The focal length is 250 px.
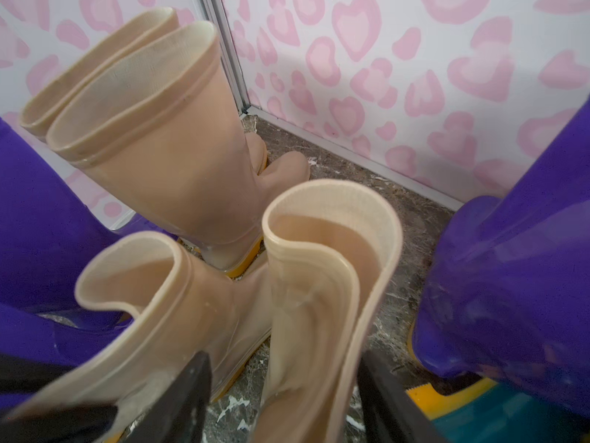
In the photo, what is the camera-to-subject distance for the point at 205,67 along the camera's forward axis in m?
0.188

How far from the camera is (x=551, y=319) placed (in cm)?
12.1

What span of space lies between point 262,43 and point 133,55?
0.326m

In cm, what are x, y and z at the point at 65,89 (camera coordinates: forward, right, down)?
(19.4, -19.0, -10.1)

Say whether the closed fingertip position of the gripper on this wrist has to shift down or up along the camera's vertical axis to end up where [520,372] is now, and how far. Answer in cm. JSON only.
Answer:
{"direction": "down", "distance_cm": 3.0}

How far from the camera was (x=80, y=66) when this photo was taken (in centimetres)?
20.4

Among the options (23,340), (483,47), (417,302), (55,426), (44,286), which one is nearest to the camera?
(55,426)

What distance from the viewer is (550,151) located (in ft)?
0.548

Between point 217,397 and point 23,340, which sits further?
point 23,340

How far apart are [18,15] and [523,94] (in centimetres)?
61.6

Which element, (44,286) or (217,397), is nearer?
(217,397)

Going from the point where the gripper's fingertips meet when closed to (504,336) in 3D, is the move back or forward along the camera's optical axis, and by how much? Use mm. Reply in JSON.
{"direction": "forward", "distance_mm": 59}

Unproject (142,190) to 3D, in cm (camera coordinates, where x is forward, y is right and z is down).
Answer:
(19.4, -12.3, -2.3)

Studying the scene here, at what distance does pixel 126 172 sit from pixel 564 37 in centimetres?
39.6

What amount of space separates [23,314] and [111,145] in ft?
0.532

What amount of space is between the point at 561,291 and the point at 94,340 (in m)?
0.367

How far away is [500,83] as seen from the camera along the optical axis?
0.291m

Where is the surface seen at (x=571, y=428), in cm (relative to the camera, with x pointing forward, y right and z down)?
(21.3, 22.4, 15.7)

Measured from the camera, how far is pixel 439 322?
24.3cm

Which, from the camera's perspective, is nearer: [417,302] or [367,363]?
[367,363]

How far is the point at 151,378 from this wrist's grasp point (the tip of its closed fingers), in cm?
7.3

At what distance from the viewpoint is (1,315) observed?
0.178 m

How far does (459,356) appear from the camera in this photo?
0.722ft

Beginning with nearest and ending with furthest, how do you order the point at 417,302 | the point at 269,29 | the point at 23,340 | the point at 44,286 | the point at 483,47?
the point at 23,340 → the point at 44,286 → the point at 483,47 → the point at 417,302 → the point at 269,29

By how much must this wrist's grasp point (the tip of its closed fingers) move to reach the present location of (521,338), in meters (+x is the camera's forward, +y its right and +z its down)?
(0.046, 0.127, 0.008)

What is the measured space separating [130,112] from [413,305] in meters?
0.365

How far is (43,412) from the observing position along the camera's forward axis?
95 millimetres
